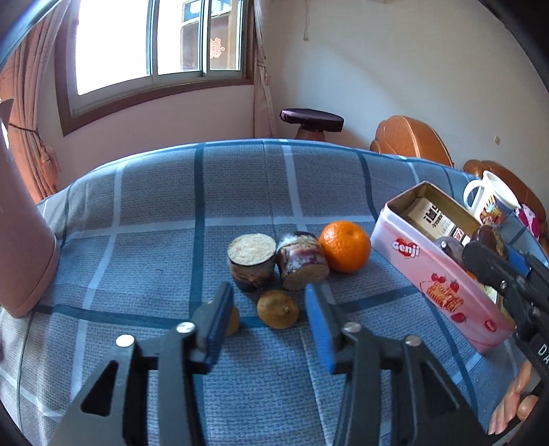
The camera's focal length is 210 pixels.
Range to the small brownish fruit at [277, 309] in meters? 0.130 m
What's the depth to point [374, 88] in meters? 1.618 m
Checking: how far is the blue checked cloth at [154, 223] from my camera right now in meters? 0.199 m
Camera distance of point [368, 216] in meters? 0.240 m
